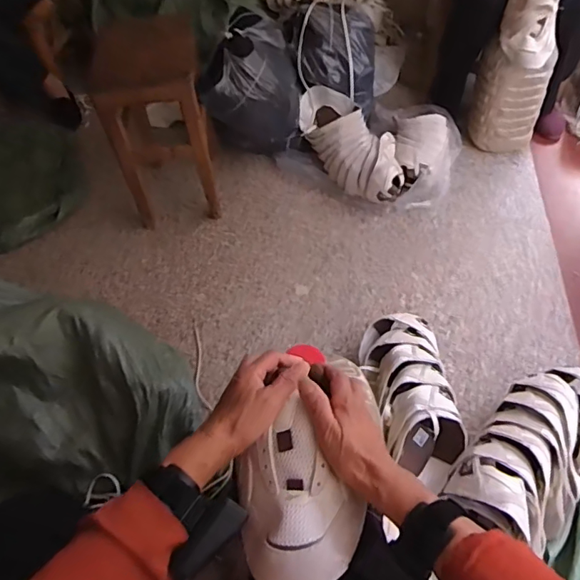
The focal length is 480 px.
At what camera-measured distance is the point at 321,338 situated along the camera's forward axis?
1104 mm

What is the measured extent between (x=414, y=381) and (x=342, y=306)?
32.3 centimetres

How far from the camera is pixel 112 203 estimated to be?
4.278 ft

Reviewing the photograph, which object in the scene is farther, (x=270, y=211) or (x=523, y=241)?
(x=270, y=211)

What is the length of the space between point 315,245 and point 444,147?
0.45 m

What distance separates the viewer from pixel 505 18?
1.24m

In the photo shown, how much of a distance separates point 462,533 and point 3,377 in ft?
2.58

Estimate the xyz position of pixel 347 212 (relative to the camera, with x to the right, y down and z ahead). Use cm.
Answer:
(16.3, -21.8, 136.3)

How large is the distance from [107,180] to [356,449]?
113.3 centimetres

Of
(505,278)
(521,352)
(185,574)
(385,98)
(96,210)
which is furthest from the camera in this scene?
(385,98)

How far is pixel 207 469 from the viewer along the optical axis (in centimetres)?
42.3

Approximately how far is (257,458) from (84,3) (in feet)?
6.43

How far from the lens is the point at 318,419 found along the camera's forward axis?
1.504 ft

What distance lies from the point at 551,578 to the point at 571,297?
0.93m

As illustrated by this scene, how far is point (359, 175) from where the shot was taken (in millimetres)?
1305

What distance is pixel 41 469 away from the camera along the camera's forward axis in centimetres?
82.7

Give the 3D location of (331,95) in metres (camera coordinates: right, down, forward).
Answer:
(0.122, -0.569, 1.430)

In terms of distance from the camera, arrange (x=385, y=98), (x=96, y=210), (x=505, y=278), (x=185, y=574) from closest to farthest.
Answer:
(x=185, y=574) < (x=505, y=278) < (x=96, y=210) < (x=385, y=98)

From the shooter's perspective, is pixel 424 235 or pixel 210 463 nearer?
pixel 210 463

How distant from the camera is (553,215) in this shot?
1.31 meters

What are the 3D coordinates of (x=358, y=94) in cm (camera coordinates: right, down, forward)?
(20.2, -57.4, 143.2)

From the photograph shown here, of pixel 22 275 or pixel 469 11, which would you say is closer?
pixel 22 275

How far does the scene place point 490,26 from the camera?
136.1cm
